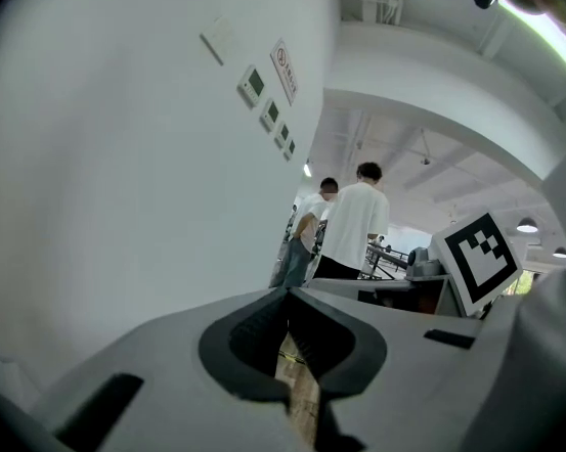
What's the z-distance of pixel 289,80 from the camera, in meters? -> 0.465 m.
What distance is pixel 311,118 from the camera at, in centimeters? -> 86.9 cm.
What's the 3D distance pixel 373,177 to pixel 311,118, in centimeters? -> 79.8 cm.
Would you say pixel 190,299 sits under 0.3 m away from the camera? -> No.
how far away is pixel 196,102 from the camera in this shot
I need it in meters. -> 0.217 m.
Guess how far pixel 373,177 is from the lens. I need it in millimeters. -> 1260 mm.
